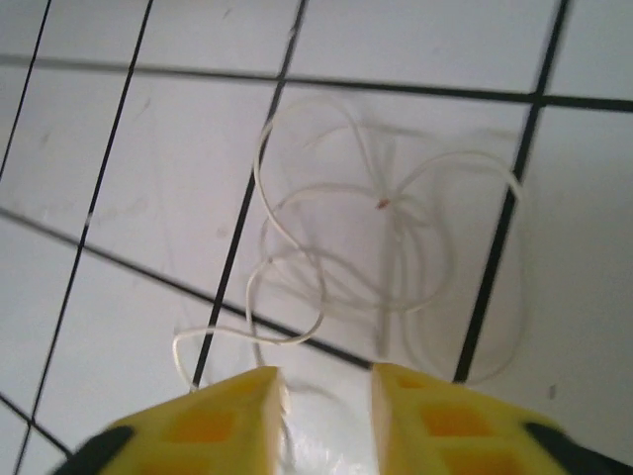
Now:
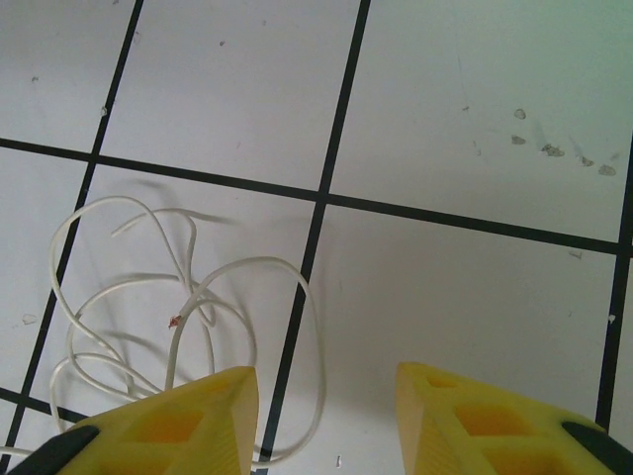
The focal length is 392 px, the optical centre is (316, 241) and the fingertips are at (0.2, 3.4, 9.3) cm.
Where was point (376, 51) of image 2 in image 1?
out of view
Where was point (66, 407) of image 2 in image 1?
[258, 310]
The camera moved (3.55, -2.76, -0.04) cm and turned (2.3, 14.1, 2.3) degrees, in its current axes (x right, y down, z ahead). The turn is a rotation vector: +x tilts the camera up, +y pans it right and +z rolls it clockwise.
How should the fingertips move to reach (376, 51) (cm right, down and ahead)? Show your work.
Same point in image 1: out of view, so can't triangulate
Estimated depth ≈ 14.8 cm
Right of the camera = (x − centre x) × depth / focal length = (376 − 316) × 14.8 / 392 = 2.3 cm
Down from the camera = (y − centre y) × depth / focal length = (51 − 241) × 14.8 / 392 = -7.2 cm
From the fingertips = (right, down, depth) − fingertips = (2.3, -7.2, 14.8) − (0.2, 3.4, 9.3) = (2.1, -10.6, 5.5) cm
If I closed now, would that point be between the fingertips? no
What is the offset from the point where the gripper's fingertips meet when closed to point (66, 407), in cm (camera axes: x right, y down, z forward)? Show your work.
Same point in image 1: (258, 310)
Lens distortion: small
Without the rotation = (258, 310) rotated by (-2.3, -14.1, -2.3) degrees = (156, 336)
Parallax in x = 156 − 66 = 90 px
Pixels from centre = 156 − 316 = -160 px
Depth = (focal length × move right − pixels from centre × move ahead) / parallax = (392 × 3.55 − (-160) × (-0.04)) / 90 = (1391.6 − 6.4) / 90 = 1385.2 / 90 = 15.4 cm
Right of the camera = (x − centre x) × depth / focal length = (66 − 316) × 15.4 / 392 = -9.8 cm
Down from the camera = (y − centre y) × depth / focal length = (407 − 241) × 15.4 / 392 = 6.5 cm
From the fingertips = (right, down, depth) − fingertips = (-9.8, 6.5, 15.4) − (0.2, 3.4, 9.3) = (-10.0, 3.1, 6.1) cm
If I closed now, would that point be between the fingertips? no
